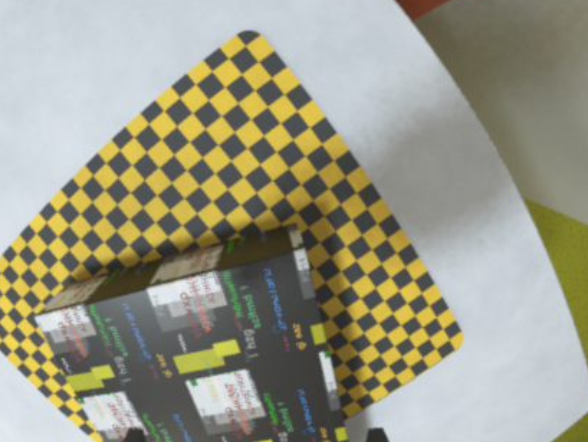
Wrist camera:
Query: In this picture, how far from the camera is the box near (212, 380) (cm)?
Result: 24.1 cm
Query: Determine whether the point at (115, 373) or the point at (6, 316) is closer to the camera.
Result: The point at (115, 373)
Query: Which one is farther, camera-wise: the point at (501, 269) or the point at (58, 26)?
Result: The point at (501, 269)
Query: the depth at the point at (371, 74) (cm)?
Result: 25.8 cm
Query: Let me check the distance from the point at (115, 373) to the box near (212, 380). [cm]
Result: 6.4 cm
Query: Please report the distance between the lens and the point at (127, 295). [cm]
Result: 22.3 cm
Query: Estimate the true distance between the point at (6, 316) and the point at (268, 55). [cm]
Result: 29.1 cm
Query: the depth at the point at (268, 55) (cm)?
Result: 24.9 cm
